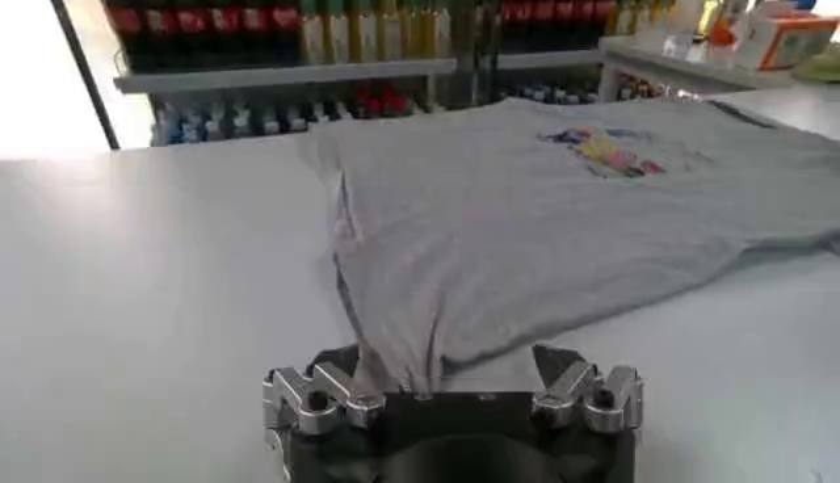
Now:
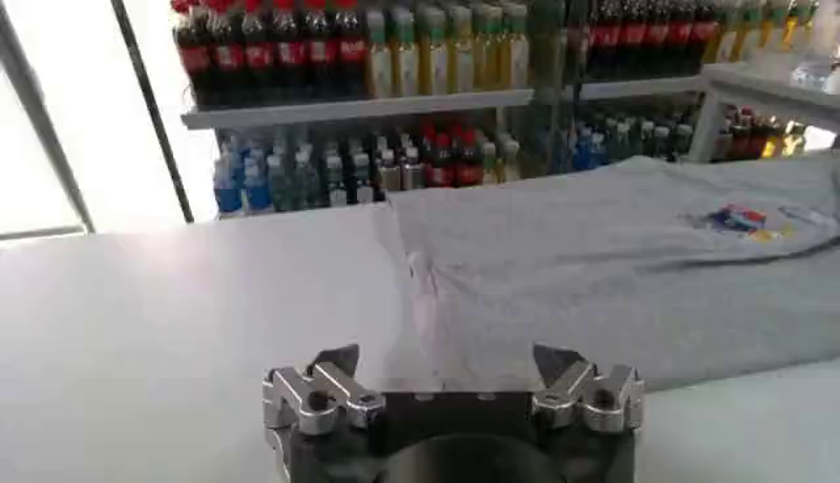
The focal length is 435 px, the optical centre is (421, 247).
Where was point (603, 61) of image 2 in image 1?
[518, 35]
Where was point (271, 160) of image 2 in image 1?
[209, 126]
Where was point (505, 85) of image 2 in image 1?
[431, 55]
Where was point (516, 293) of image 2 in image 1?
[400, 181]
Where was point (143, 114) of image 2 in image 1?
[68, 83]
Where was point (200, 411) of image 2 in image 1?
[162, 246]
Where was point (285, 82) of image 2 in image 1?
[219, 47]
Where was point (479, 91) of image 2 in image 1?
[407, 59]
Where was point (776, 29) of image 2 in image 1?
[662, 10]
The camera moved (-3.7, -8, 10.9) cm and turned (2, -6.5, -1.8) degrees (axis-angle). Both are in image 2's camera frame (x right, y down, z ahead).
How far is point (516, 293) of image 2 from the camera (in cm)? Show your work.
In image 1: (400, 181)
Lens distortion: small
Without the rotation = (400, 181) rotated by (-2, 6.5, 1.8) degrees = (451, 197)
Shift in y = 197 − 293 = -96 px
Pixels from centre = 197 − 247 = -50 px
Depth = (focal length × move down − pixels from centre × move ahead) ÷ shift = (435 × (-8) − (-50) × 10.9) ÷ (-96) = (-3480 − (-545)) ÷ (-96) = -2935 ÷ (-96) = 30.6 cm
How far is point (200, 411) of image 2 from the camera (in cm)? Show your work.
In image 1: (162, 246)
Lens distortion: small
Without the rotation = (162, 246) rotated by (-2, 6.5, 1.8) degrees = (225, 254)
Shift in y = 254 − 411 = -157 px
Pixels from centre = 254 − 247 = 7 px
Depth = (focal length × move down − pixels from centre × move ahead) ÷ shift = (435 × (-8) − 7 × 10.9) ÷ (-157) = (-3480 − 76.3) ÷ (-157) = -3556.3 ÷ (-157) = 22.7 cm
